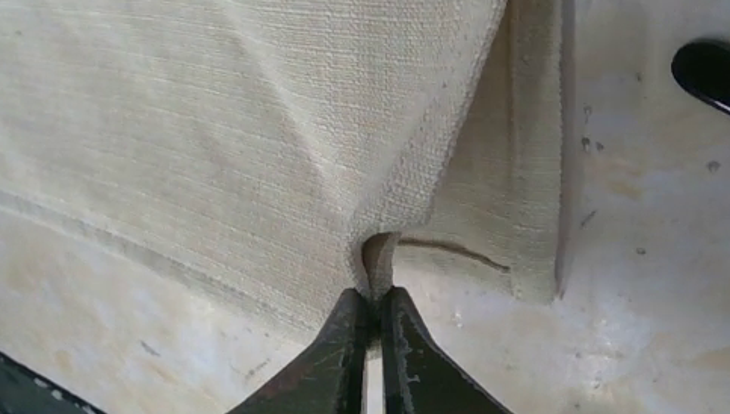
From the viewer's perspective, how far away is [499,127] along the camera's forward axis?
0.480ft

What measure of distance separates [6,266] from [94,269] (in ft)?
0.288

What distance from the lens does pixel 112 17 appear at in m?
0.204

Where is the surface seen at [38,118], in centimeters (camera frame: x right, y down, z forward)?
(-12.6, -3.4, 25.8)

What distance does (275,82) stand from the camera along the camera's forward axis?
177 mm

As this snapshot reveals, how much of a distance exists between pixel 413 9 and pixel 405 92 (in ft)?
0.061

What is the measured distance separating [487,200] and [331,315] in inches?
2.12

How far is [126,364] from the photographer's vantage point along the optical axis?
12.86 inches

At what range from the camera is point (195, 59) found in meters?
0.192

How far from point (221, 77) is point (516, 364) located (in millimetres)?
116

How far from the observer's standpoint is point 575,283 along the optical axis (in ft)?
0.507

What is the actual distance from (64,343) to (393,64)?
28.9cm

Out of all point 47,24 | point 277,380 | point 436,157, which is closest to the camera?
point 277,380

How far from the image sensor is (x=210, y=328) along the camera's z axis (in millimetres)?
263

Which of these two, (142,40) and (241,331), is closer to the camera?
(142,40)

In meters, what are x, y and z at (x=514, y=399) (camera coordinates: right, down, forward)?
(0.043, 0.055, 0.185)

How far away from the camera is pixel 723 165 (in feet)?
0.402

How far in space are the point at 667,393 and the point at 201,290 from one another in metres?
0.167

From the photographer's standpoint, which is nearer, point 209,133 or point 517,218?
point 517,218

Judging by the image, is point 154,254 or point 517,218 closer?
point 517,218

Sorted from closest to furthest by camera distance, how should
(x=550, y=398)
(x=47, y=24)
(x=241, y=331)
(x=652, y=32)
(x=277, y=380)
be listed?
(x=277, y=380)
(x=652, y=32)
(x=550, y=398)
(x=47, y=24)
(x=241, y=331)

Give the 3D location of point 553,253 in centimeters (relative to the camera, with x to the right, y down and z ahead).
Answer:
(4.5, 1.1, 15.4)

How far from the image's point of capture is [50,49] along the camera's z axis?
231 mm
